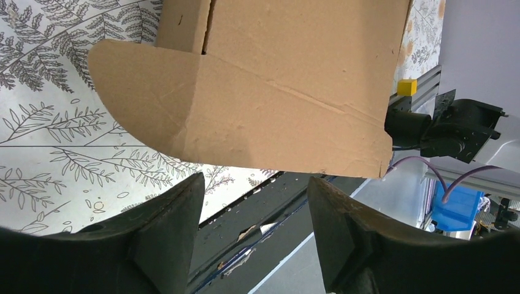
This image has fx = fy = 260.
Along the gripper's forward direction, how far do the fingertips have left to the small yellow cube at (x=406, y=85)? Around 31.7 cm to go.
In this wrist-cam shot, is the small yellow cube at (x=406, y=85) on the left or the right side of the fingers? Right, as far as I can tell.
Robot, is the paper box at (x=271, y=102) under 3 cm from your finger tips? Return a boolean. False
